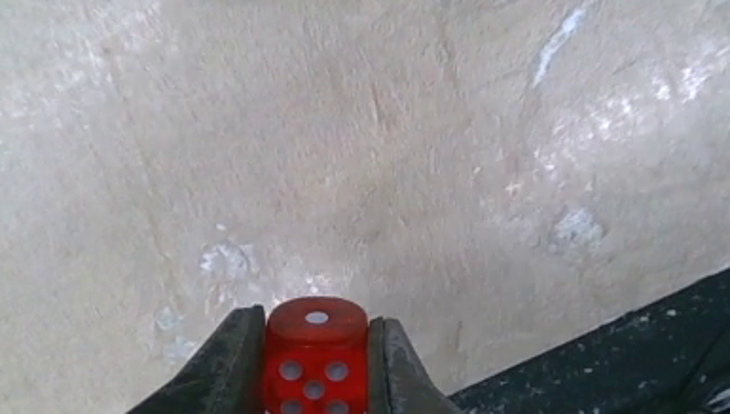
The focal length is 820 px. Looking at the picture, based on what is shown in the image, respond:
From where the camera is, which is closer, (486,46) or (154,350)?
(486,46)

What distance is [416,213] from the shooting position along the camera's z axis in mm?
177

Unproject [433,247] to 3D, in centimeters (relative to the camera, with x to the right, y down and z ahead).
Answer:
(1.5, 0.9, 17.9)

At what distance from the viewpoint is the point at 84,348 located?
0.623 ft

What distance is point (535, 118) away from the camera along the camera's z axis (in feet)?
0.554

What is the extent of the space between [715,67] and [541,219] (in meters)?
0.047

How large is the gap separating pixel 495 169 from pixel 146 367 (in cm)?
9.2

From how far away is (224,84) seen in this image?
16.8cm

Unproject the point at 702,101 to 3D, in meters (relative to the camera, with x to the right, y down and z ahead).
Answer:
(0.069, -0.022, 0.167)

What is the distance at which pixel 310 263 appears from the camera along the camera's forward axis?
18.1 centimetres

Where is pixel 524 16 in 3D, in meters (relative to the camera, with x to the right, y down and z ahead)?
(0.032, -0.038, 0.162)

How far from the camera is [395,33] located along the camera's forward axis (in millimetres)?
164

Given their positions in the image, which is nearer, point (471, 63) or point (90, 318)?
point (471, 63)

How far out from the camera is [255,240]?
0.180 meters

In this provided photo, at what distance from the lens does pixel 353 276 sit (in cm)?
18.2

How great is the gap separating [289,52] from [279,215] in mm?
35

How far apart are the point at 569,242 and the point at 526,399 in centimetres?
4.8

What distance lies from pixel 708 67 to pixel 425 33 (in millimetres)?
57

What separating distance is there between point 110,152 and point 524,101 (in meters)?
0.088

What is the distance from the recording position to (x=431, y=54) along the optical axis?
0.165 m
